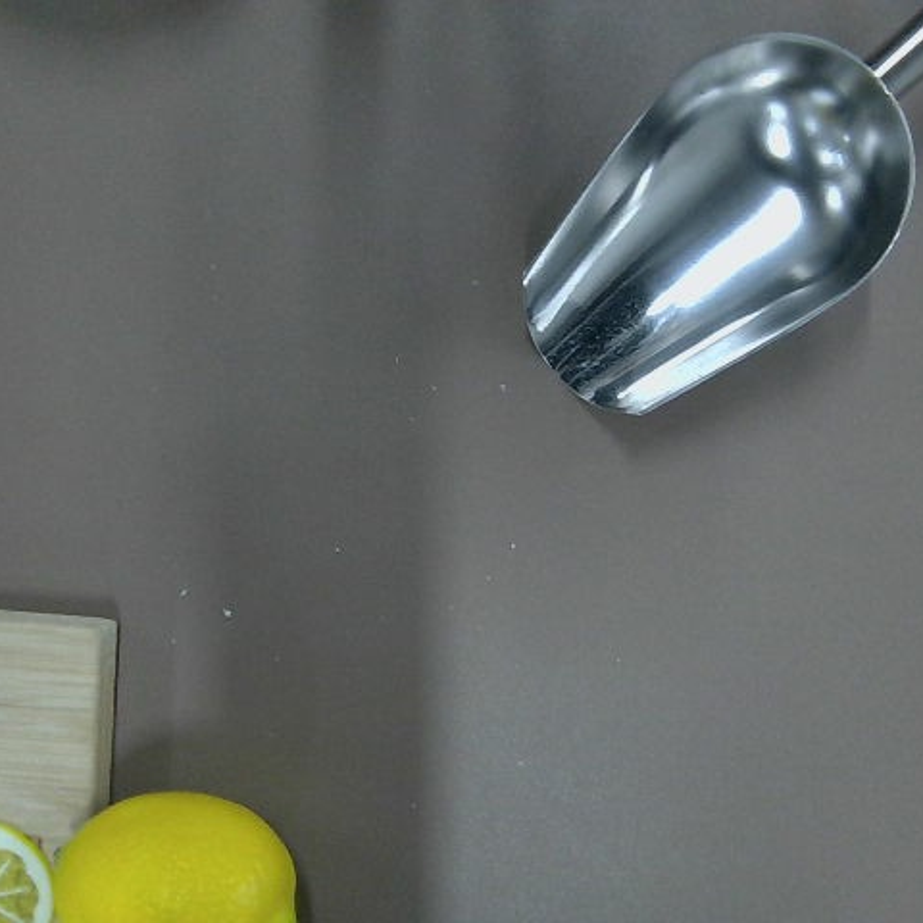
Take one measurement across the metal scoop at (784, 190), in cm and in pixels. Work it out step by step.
True span ≈ 9.7 cm
Edges: (675, 81), (868, 274)
Apparent span = √((868 - 675)² + (274 - 81)²) = 273 px
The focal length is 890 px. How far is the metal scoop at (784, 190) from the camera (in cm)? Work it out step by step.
Distance from the camera = focal length · true span / apparent span = 890 · 9.7 / 273 = 31.6 cm
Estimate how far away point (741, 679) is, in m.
0.353
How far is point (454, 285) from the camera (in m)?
0.355
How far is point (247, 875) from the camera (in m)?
0.313
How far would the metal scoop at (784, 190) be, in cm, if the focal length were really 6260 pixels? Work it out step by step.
Distance from the camera = focal length · true span / apparent span = 6260 · 9.7 / 273 = 222.4 cm
